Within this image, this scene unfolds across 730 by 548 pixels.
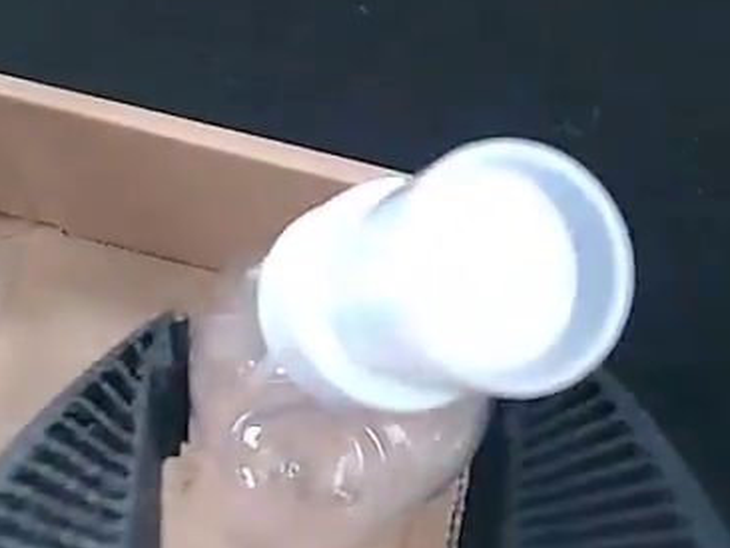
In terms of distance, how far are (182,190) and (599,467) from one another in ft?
0.384

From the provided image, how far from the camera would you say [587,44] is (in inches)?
10.24

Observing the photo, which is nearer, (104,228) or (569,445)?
(569,445)

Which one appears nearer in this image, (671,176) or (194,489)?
(194,489)

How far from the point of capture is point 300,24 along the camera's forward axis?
25.9cm

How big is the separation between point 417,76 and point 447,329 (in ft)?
0.595

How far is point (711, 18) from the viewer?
26.6 centimetres

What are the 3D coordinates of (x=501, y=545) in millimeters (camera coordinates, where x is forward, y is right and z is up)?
(94, 14, -27)

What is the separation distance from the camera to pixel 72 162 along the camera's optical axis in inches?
7.61

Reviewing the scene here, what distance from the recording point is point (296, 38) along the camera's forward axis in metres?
0.256

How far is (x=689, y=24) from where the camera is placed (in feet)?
0.870

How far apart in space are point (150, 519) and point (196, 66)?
0.175m

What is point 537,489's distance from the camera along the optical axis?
0.328 ft

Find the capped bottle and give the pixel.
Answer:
(377, 435)

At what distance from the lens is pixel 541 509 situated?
0.321 feet

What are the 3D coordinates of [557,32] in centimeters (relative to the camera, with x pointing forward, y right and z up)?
(26.2, 5.6, 7.0)

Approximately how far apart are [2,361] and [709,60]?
0.205 m

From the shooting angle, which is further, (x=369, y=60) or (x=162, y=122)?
(x=369, y=60)
